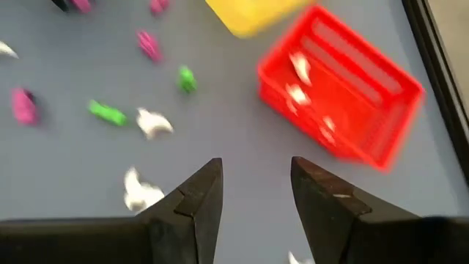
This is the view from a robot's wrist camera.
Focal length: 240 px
Suppose another picture is butted against this photo's left edge. Is the white ghost trinket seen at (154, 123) nearer that shared border than the opposite edge?
yes

From the camera's view, if the gripper moved a little leftward, would the space between it and the white ghost trinket get smaller or larger?
smaller

